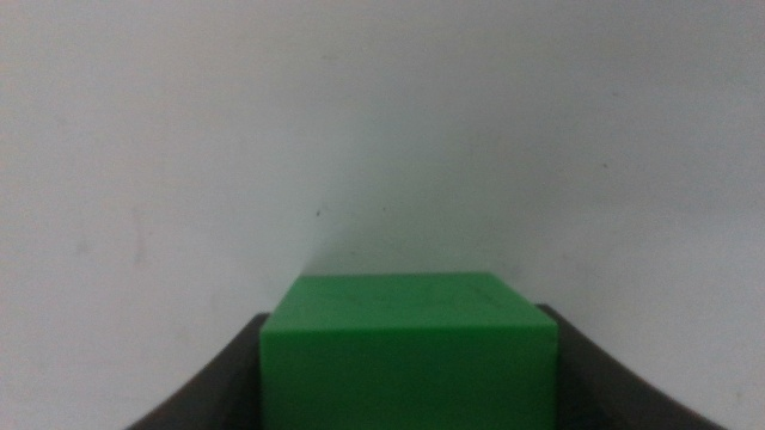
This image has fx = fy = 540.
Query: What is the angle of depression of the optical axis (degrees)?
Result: 87 degrees.
